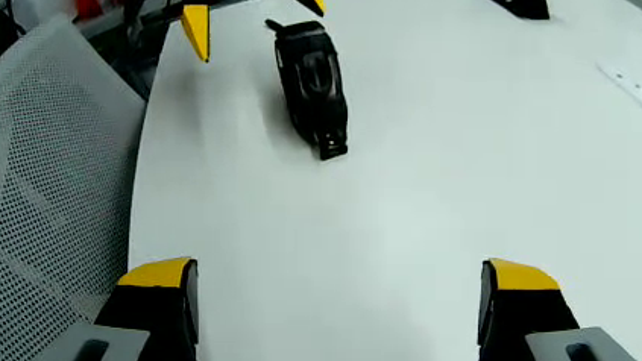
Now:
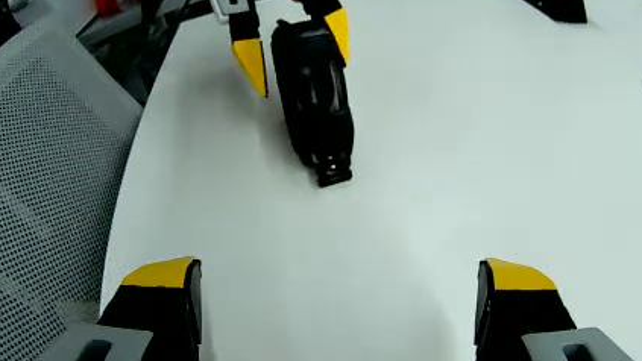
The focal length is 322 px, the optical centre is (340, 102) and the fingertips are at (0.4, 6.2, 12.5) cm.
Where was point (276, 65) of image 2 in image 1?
[279, 60]
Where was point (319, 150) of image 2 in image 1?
[323, 130]
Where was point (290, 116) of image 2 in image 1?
[292, 102]
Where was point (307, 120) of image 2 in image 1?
[308, 106]
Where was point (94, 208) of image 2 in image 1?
[109, 199]
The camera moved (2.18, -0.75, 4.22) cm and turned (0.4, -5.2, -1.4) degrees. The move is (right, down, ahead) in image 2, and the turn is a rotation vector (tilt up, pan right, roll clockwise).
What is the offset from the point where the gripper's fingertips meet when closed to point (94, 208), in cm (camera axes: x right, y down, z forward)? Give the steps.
Match in image 1: (109, 199)
Lens distortion: too large to triangulate
Depth ≈ 21.5 cm
Right of the camera ≈ -22.1 cm
Down from the camera ≈ 9.5 cm
Offset = (right, down, depth) - fingertips = (-22.1, 9.5, 21.5) - (0.4, 6.2, 12.5) = (-22.5, 3.3, 9.0) cm
Would the fingertips close on that exact spot? no
